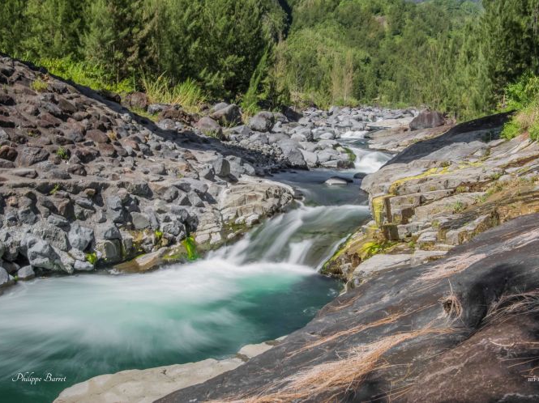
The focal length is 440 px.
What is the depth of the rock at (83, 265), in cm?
672.7
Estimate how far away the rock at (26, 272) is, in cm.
626.2
